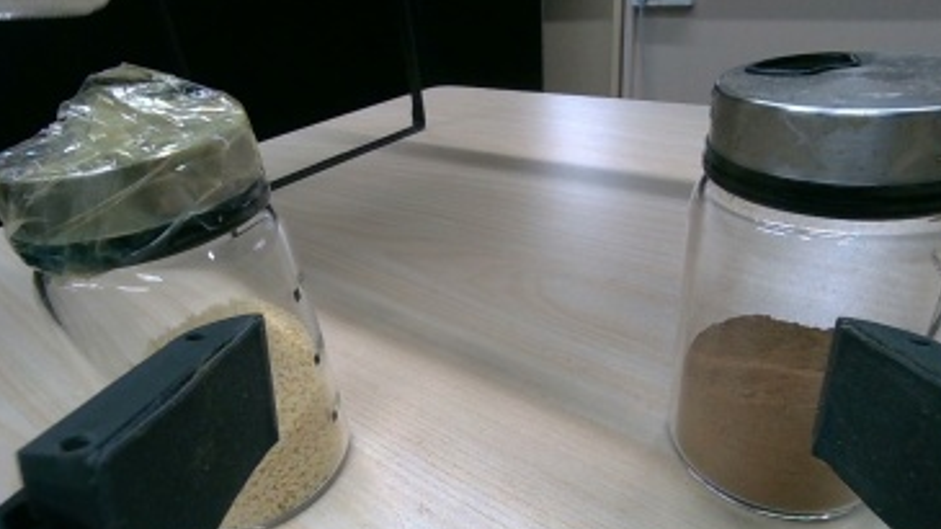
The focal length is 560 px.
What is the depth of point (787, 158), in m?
0.107
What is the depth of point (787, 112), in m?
0.104
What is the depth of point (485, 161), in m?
0.425
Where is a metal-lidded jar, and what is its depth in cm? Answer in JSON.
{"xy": [857, 143], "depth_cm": 9.9}
